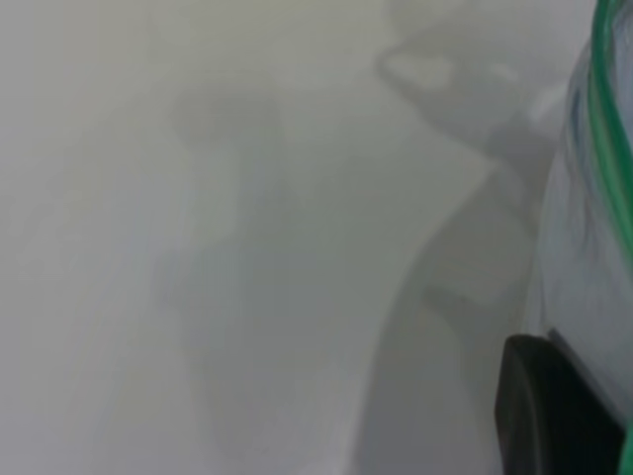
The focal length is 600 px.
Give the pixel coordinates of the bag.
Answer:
(583, 278)

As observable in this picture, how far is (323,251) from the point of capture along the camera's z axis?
0.938 ft

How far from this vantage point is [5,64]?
0.332 metres

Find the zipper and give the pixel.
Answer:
(608,130)

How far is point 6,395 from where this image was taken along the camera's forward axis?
10.28 inches

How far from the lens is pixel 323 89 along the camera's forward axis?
12.82 inches

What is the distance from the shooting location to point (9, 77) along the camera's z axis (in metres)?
0.328
